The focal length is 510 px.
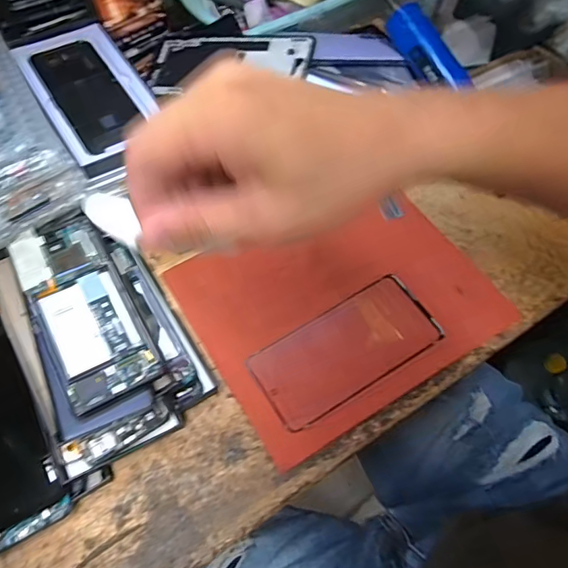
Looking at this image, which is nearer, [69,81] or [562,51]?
[69,81]

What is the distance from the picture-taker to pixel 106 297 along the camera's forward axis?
0.384 meters

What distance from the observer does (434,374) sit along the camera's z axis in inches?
17.76

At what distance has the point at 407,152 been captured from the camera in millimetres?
223

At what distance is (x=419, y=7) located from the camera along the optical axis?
1.849ft

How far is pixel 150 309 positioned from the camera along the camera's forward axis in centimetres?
43.3

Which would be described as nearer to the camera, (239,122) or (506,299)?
(239,122)

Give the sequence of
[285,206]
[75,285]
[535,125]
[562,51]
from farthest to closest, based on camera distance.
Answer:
1. [562,51]
2. [75,285]
3. [535,125]
4. [285,206]

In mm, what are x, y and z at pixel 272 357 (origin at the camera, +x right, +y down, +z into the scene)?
(-14, 63, 445)

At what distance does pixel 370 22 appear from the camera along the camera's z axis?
2.094 feet

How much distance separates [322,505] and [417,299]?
29.33 inches

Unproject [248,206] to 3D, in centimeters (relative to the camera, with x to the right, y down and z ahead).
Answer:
(-1.7, -3.4, 21.8)

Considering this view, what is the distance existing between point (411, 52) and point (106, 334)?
0.434m

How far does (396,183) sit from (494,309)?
294mm

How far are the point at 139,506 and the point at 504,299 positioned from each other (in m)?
0.357

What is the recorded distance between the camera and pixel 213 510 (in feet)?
1.267

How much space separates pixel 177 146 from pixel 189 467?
0.282m

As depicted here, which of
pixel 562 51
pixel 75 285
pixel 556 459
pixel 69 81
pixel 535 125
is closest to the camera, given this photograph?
pixel 535 125

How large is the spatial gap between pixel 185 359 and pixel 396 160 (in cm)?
26.2

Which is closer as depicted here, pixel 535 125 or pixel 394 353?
pixel 535 125

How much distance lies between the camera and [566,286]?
1.657 ft

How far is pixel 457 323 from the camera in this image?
469 mm

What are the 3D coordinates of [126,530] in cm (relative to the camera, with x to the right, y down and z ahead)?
(-11.9, 18.2, 37.1)
